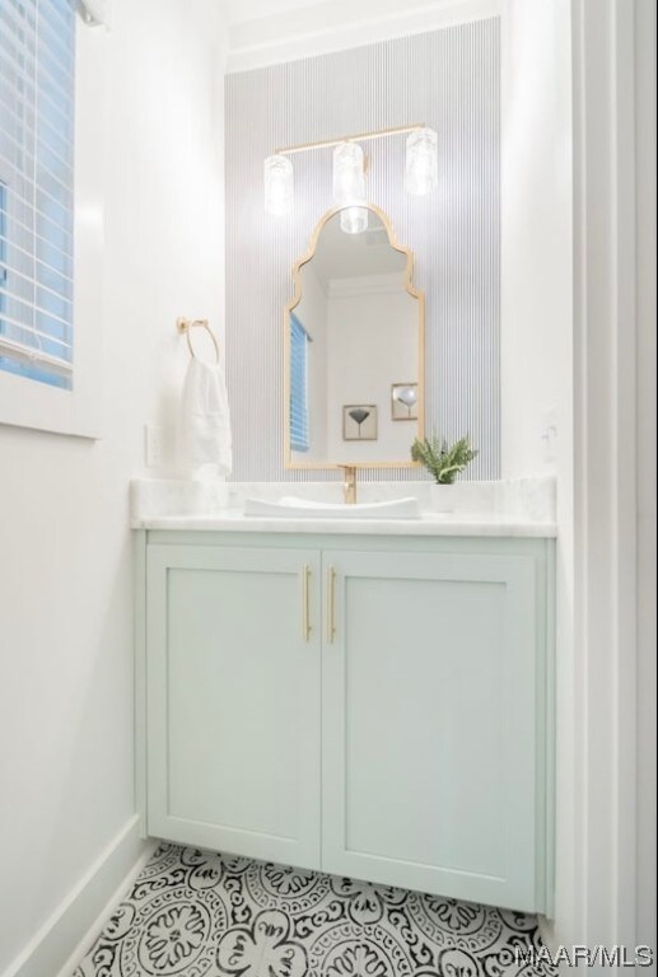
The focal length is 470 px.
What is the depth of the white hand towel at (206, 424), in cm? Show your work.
Edge pixels: (207, 362), (207, 474)
Real size ≈ 35.5 cm
Size in pixels = 474 − 362 = 112 px
Depth = focal length × real size ÷ size in pixels = 470 × 35.5 ÷ 112 = 149.0 cm
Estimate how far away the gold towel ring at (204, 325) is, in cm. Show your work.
Edge pixels: (178, 318), (219, 362)
Real size ≈ 19.8 cm
Size in pixels = √((219 − 178)² + (362 − 318)²) = 60 px
Depth = focal length × real size ÷ size in pixels = 470 × 19.8 ÷ 60 = 155.1 cm
